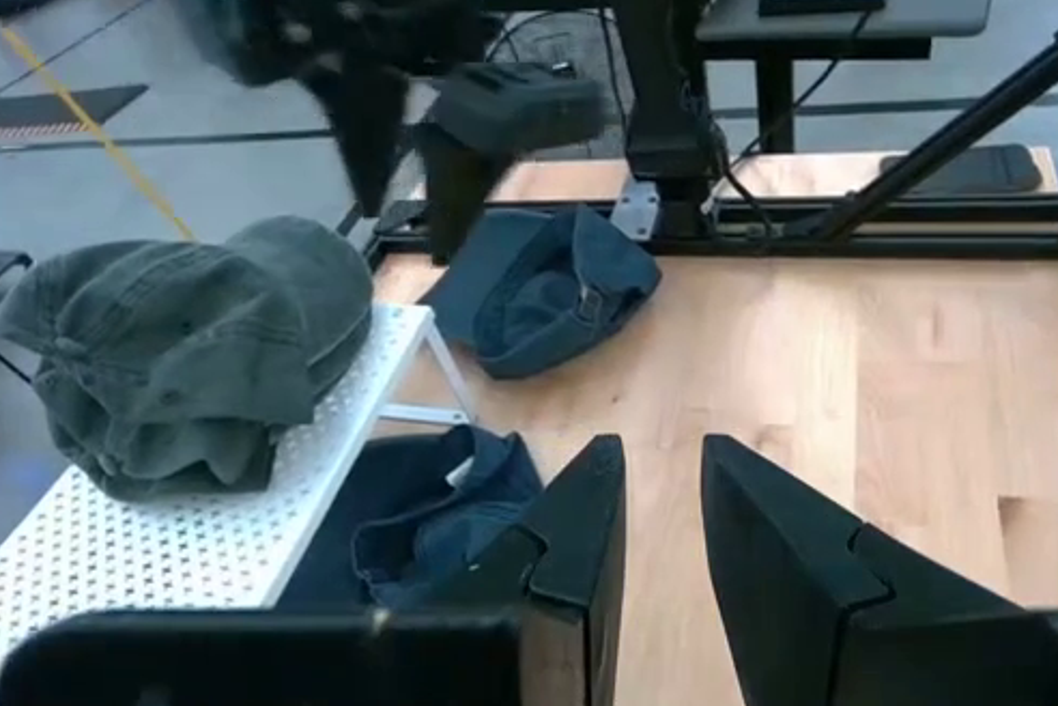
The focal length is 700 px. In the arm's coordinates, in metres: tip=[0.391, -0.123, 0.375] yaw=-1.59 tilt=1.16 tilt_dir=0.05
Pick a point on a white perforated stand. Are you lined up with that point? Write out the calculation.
White perforated stand: pixel (181, 556)
Spot straight below the gripper: below the picture
Error right in the picture ~ -0.302 m
Error up in the picture ~ 0.144 m
Picture right, in the arm's axes = (cos(yaw), sin(yaw)) = (cos(-1.59), sin(-1.59)) = (-0.019, -1.000)
Picture up, in the arm's axes = (-sin(yaw), cos(yaw)) = (1.000, -0.019)
Move = error right * picture right + error up * picture up = -0.302 * (-0.019, -1.000) + 0.144 * (1.000, -0.019) = (0.150, 0.299) m
Goal = tip + move = (0.391, -0.123) + (0.150, 0.299) = (0.541, 0.176) m
Distance to move = sqrt(0.150**2 + 0.299**2) = 0.335 m
Lined up (within 0.02 m)? 0.335 >= 0.02, so no
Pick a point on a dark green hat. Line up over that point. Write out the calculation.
Dark green hat: pixel (190, 351)
Spot straight below the gripper: below the picture
Error right in the picture ~ -0.273 m
Error up in the picture ~ 0.220 m
Picture right, in the arm's axes = (cos(yaw), sin(yaw)) = (cos(-1.59), sin(-1.59)) = (-0.019, -1.000)
Picture up, in the arm's axes = (-sin(yaw), cos(yaw)) = (1.000, -0.019)
Move = error right * picture right + error up * picture up = -0.273 * (-0.019, -1.000) + 0.220 * (1.000, -0.019) = (0.225, 0.269) m
Goal = tip + move = (0.391, -0.123) + (0.225, 0.269) = (0.616, 0.146) m
Distance to move = sqrt(0.225**2 + 0.269**2) = 0.351 m
Already lined up (within 0.02 m)? 0.351 >= 0.02, so no
